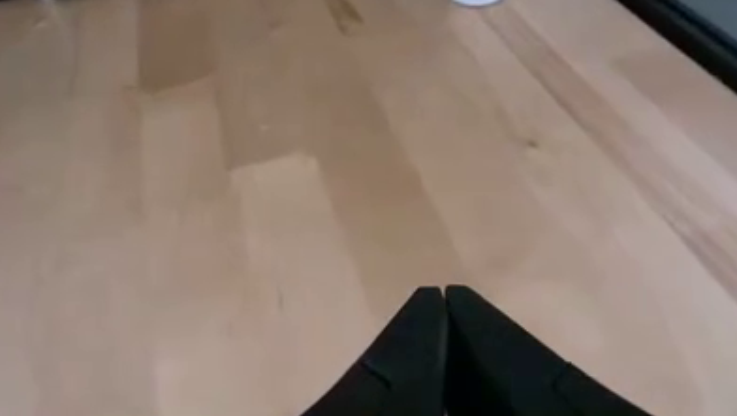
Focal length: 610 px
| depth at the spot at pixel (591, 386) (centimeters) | 6.8 |
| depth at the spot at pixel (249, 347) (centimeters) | 25.6 |
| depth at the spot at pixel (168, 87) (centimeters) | 40.2 |
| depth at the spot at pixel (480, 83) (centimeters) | 37.1 |
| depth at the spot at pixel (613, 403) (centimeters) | 6.5 |
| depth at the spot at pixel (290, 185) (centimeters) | 32.4 |
